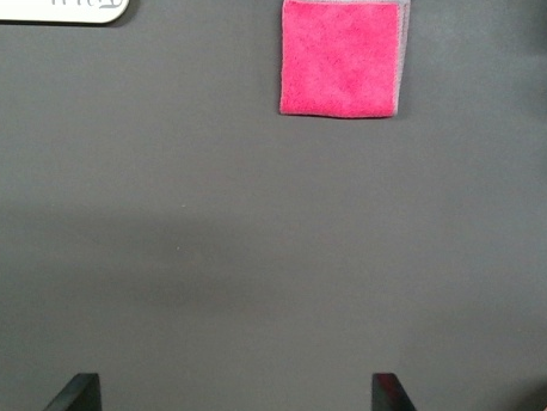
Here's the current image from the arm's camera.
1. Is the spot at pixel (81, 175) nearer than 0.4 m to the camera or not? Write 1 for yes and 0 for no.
0
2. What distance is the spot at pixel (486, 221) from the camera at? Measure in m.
0.506 m
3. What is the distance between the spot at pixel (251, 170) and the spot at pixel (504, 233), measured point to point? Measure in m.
0.285 m
